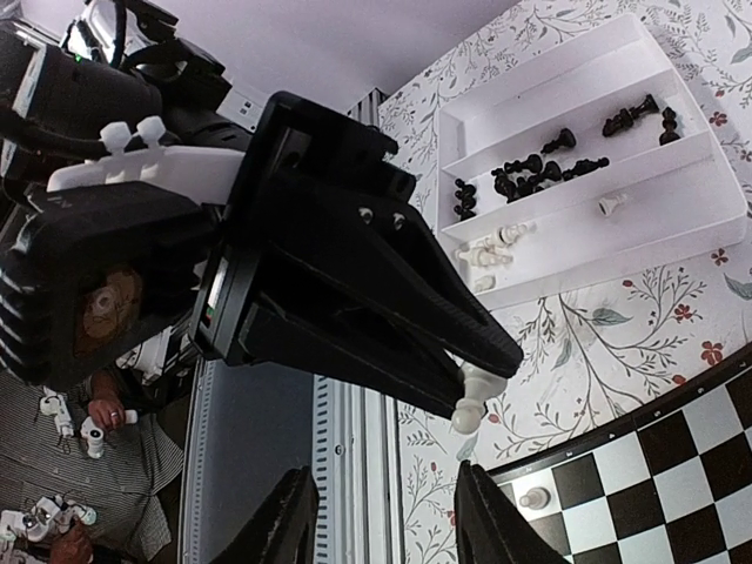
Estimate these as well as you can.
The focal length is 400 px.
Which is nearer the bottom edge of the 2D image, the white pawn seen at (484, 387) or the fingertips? The fingertips
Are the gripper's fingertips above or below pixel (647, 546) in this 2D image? Above
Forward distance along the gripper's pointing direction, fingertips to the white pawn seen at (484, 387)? About 2.3 centimeters
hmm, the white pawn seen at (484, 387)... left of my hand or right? Right
